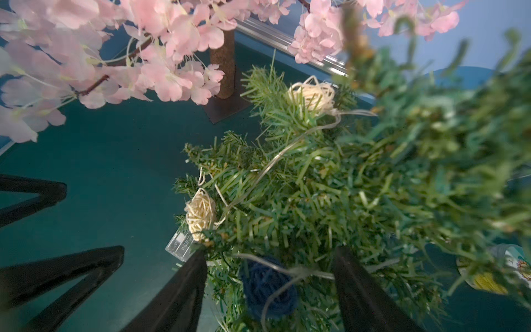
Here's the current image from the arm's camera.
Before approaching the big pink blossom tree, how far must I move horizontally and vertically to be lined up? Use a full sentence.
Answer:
Lining up the fingers on the big pink blossom tree means moving them 16.6 cm left and 10.4 cm up.
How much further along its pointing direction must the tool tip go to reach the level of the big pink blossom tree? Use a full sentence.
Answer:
The remaining forward travel before the fingers are even with the big pink blossom tree is 10.2 cm.
